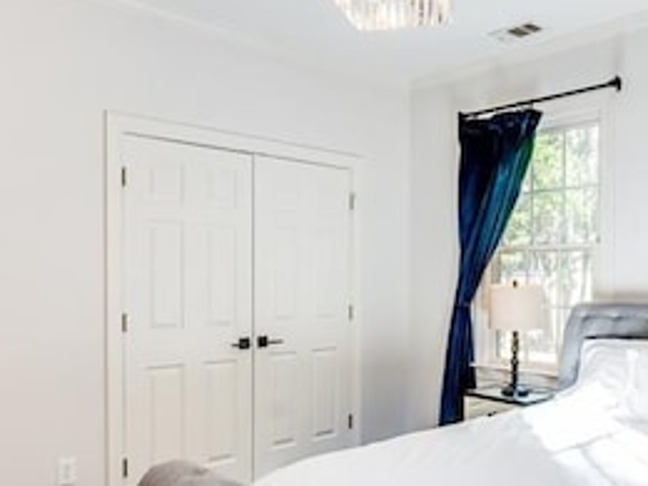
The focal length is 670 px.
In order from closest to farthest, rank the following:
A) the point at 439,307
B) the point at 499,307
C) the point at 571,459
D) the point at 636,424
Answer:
the point at 571,459, the point at 636,424, the point at 499,307, the point at 439,307

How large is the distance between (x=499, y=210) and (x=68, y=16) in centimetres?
251

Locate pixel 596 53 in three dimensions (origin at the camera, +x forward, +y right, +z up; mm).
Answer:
(3719, 1550, 1054)

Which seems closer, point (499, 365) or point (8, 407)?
point (8, 407)

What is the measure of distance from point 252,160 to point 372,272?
1.16 meters

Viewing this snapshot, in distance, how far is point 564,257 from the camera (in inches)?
153

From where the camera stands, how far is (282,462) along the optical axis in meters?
4.09

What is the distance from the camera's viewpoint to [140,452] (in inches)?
138

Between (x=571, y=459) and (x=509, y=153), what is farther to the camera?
(x=509, y=153)

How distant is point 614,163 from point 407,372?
80.7 inches

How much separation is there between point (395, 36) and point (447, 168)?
0.98m

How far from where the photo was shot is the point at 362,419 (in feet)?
14.7

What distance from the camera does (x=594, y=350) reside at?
3048 millimetres

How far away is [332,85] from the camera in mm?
4426

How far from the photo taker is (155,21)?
3.66 meters

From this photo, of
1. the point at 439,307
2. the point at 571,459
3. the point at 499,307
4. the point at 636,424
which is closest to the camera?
the point at 571,459

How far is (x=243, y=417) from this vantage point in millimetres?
3899

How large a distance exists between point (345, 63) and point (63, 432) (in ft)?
8.83

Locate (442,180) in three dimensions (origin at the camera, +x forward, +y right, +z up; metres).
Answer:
(4.55, 0.83, 0.41)

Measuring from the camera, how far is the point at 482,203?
417 cm

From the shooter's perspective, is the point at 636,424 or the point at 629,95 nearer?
the point at 636,424

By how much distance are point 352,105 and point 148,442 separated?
2.45 m

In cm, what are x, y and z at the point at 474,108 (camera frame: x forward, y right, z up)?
(440, 101, 87)
